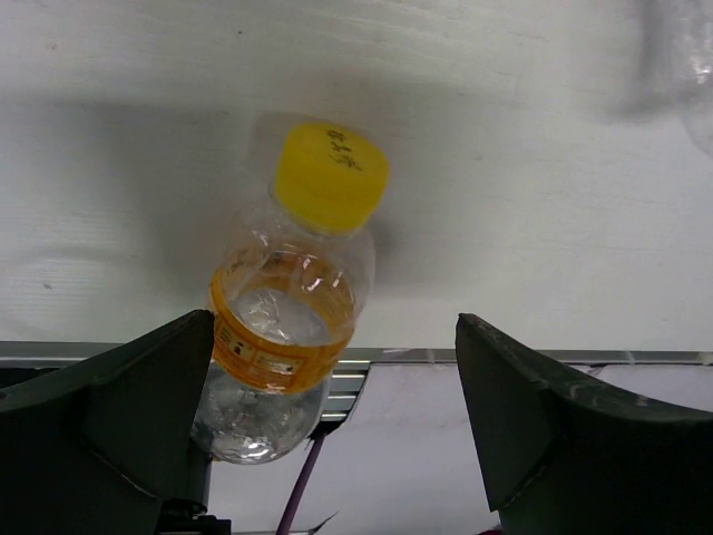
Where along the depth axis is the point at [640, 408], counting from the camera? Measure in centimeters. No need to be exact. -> 7 cm
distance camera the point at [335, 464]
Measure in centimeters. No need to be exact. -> 40 cm
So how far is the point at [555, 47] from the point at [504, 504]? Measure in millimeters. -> 127 mm
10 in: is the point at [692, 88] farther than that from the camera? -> no
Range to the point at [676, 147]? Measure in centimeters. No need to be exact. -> 16 cm
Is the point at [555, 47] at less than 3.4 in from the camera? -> no
